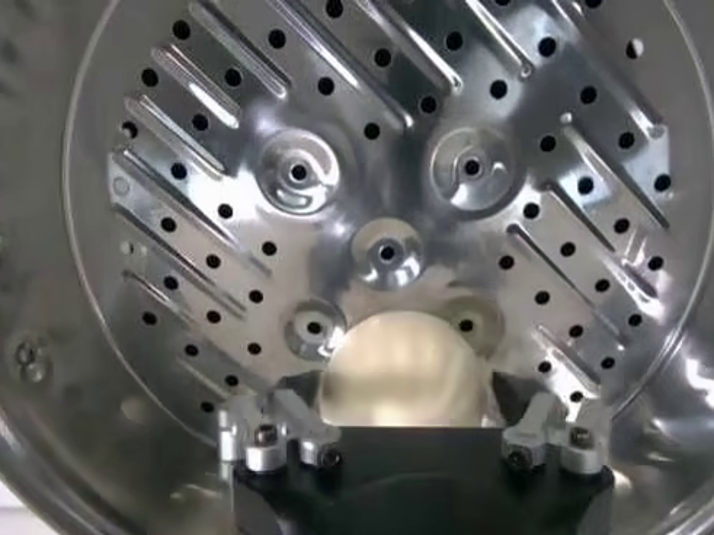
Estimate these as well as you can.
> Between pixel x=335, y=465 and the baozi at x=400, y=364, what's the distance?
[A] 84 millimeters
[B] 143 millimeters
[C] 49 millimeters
A
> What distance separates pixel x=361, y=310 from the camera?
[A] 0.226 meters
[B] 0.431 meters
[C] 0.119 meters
A
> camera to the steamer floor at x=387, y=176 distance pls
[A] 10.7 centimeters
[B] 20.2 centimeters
B
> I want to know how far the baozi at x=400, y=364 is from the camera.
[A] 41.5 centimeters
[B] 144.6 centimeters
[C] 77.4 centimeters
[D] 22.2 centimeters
D
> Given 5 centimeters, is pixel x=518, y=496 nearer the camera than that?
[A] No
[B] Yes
A
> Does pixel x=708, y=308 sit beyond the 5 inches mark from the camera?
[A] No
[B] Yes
B
